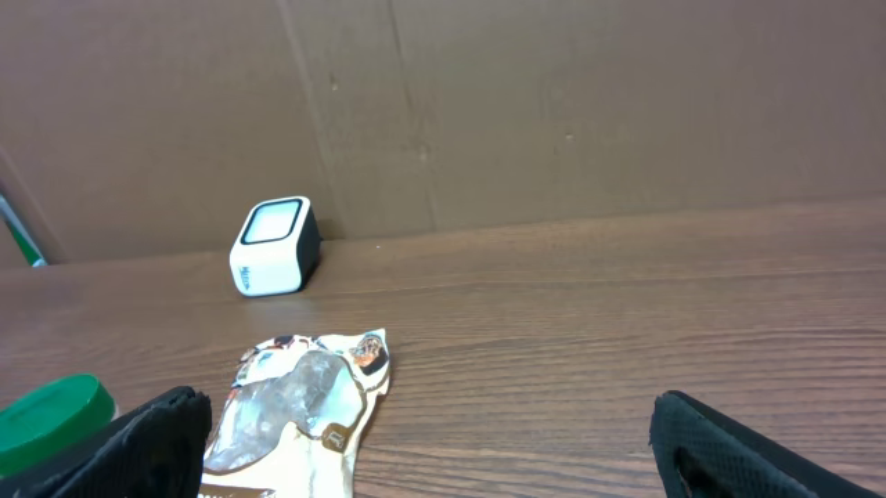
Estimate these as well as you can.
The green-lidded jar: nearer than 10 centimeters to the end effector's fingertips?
No.
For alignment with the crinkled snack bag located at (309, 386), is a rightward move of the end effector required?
No.
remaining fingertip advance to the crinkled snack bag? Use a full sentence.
Looking down the gripper's axis, the fingertips are behind the crinkled snack bag by 20.1 centimeters.
